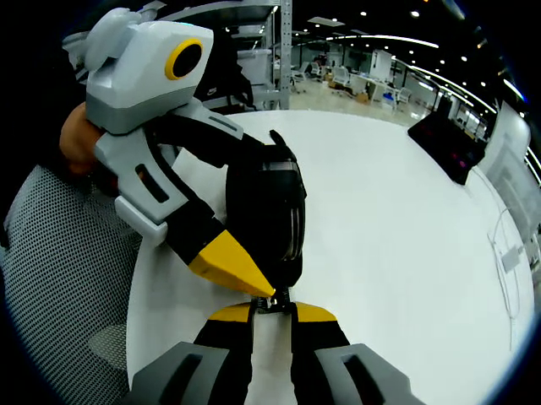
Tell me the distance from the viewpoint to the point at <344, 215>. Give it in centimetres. around 18.3 centimetres
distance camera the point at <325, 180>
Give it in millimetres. around 219 millimetres
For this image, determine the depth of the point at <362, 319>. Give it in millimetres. around 115 millimetres
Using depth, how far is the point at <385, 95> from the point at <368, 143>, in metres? around 4.696 metres
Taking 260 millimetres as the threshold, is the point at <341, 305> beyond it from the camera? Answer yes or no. no
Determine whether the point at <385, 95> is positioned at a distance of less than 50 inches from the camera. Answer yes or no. no
